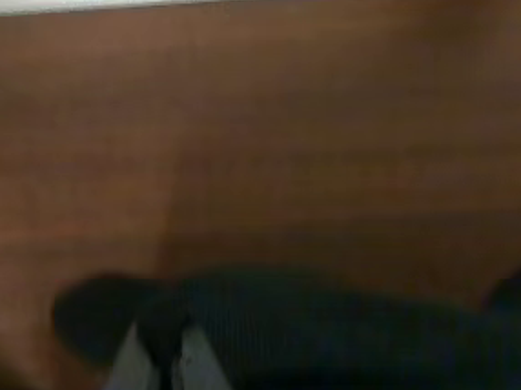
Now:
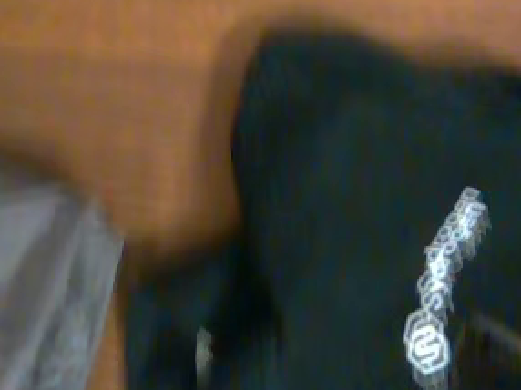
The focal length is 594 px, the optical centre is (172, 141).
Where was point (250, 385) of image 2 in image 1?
out of view
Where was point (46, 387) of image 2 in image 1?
out of view
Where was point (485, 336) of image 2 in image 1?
on the gripper
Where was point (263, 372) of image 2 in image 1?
out of view
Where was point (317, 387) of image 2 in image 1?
out of view
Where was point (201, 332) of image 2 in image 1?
out of view
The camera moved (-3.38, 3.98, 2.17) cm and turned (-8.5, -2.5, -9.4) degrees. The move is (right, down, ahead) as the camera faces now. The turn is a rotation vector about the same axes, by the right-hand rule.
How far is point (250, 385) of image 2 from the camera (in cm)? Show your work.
Match in image 1: out of view, so can't triangulate
Estimated depth: about 30.0 cm
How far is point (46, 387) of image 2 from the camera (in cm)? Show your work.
Match in image 1: out of view, so can't triangulate
Estimated depth: about 26.9 cm
